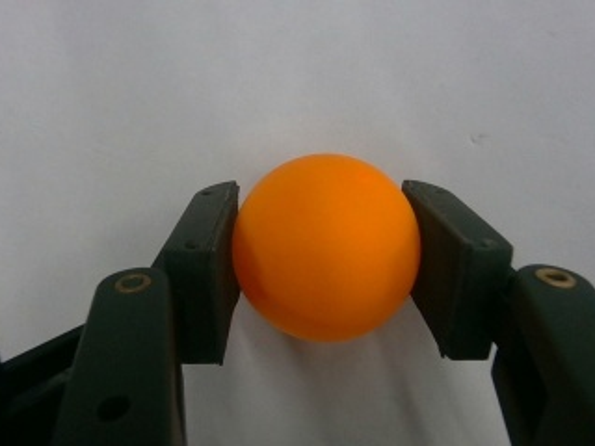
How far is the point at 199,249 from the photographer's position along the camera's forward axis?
7.0 cm

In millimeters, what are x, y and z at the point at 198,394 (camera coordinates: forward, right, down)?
(103, -25, 44)

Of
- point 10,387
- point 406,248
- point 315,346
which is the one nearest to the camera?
point 10,387

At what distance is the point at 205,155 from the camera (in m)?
0.12

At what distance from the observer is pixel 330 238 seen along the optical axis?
77 millimetres

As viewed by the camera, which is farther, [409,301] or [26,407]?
[409,301]

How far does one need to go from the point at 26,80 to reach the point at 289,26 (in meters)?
0.08

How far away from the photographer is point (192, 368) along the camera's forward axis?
10.4 cm

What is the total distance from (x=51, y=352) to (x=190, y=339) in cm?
2.3

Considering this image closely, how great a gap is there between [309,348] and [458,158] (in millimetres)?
67

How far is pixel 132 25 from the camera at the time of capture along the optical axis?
4.90 inches

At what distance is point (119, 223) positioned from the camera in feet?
0.37

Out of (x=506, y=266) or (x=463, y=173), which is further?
(x=463, y=173)

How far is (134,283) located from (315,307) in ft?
0.11

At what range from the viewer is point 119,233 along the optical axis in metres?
0.11

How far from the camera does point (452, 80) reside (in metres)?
0.12

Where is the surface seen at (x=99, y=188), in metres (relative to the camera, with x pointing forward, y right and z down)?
(0.114, -0.056, -0.010)

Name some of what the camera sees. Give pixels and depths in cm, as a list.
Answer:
- orange ball (326, 248): 7.7 cm
